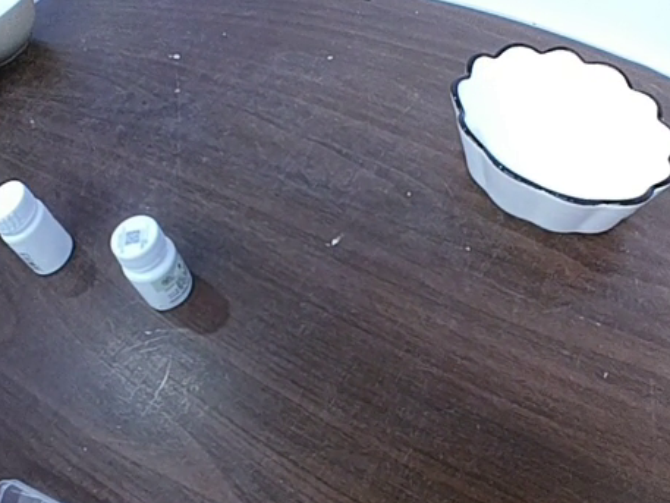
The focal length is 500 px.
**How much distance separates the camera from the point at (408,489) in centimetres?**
It's 19.7 cm away.

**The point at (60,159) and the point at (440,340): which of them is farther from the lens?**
My answer is the point at (60,159).

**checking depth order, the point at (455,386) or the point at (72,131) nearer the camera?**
The point at (455,386).

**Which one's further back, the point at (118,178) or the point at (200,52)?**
The point at (200,52), it's more distant.

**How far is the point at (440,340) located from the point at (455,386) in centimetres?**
2.4 cm

